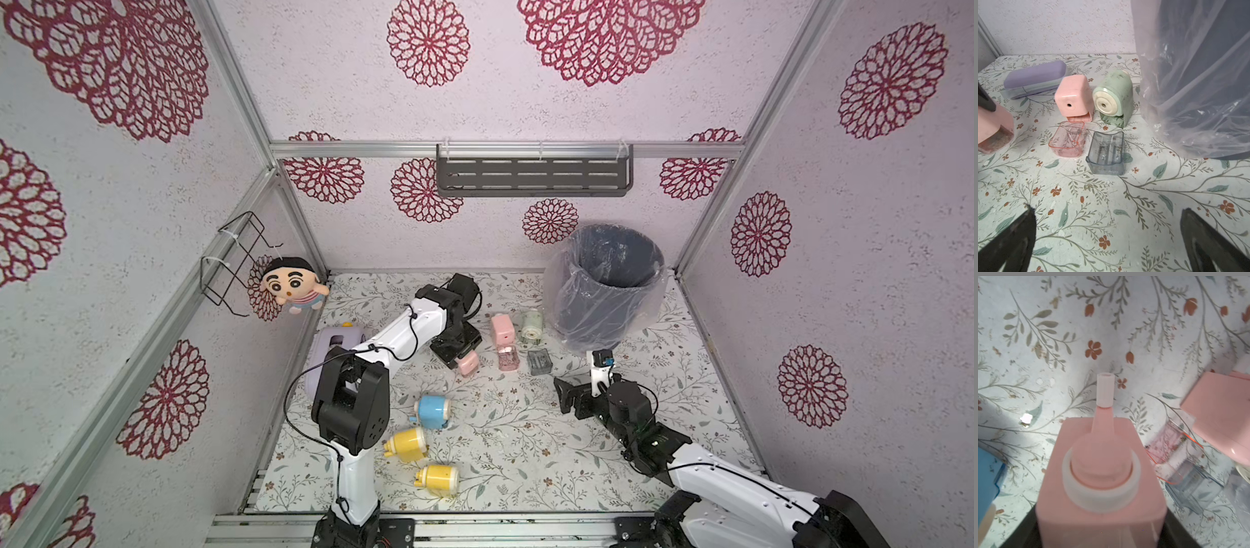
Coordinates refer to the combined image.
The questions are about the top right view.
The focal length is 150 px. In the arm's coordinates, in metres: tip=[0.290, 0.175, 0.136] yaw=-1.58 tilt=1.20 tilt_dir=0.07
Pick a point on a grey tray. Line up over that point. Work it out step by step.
Grey tray: pixel (1107, 152)
Where the gripper would land: (1130, 248)
Error right in the picture ≈ -0.031 m
Error up in the picture ≈ 0.135 m
Picture right, in the arm's axes = (cos(yaw), sin(yaw)) = (cos(-1.58), sin(-1.58)) = (-0.009, -1.000)
Picture up, in the arm's axes = (-sin(yaw), cos(yaw)) = (1.000, -0.009)
Move = error right × picture right + error up × picture up = -0.031 × (-0.009, -1.000) + 0.135 × (1.000, -0.009) = (0.135, 0.030) m
Goal = tip + move = (0.290, 0.175) + (0.135, 0.030) = (0.425, 0.205) m
Length of the move = √(0.135² + 0.030²) = 0.138 m
Already lined up (within 0.02 m)? 0.138 ≥ 0.02, so no
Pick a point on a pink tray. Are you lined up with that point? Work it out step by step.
Pink tray: pixel (1069, 141)
Where the gripper would land: (1130, 248)
Error right in the picture ≈ -0.111 m
Error up in the picture ≈ 0.168 m
Picture right, in the arm's axes = (cos(yaw), sin(yaw)) = (cos(-1.58), sin(-1.58)) = (-0.009, -1.000)
Picture up, in the arm's axes = (-sin(yaw), cos(yaw)) = (1.000, -0.009)
Move = error right × picture right + error up × picture up = -0.111 × (-0.009, -1.000) + 0.168 × (1.000, -0.009) = (0.169, 0.109) m
Goal = tip + move = (0.290, 0.175) + (0.169, 0.109) = (0.459, 0.284) m
Length of the move = √(0.169² + 0.109²) = 0.201 m
Lined up (within 0.02 m)? 0.201 ≥ 0.02, so no
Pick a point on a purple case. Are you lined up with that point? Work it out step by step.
Purple case: pixel (1035, 77)
Where the gripper would land: (1130, 248)
Error right in the picture ≈ -0.221 m
Error up in the picture ≈ 0.350 m
Picture right, in the arm's axes = (cos(yaw), sin(yaw)) = (cos(-1.58), sin(-1.58)) = (-0.009, -1.000)
Picture up, in the arm's axes = (-sin(yaw), cos(yaw)) = (1.000, -0.009)
Move = error right × picture right + error up × picture up = -0.221 × (-0.009, -1.000) + 0.350 × (1.000, -0.009) = (0.352, 0.218) m
Goal = tip + move = (0.290, 0.175) + (0.352, 0.218) = (0.642, 0.393) m
Length of the move = √(0.352² + 0.218²) = 0.414 m
Lined up (within 0.02 m)? 0.414 ≥ 0.02, so no
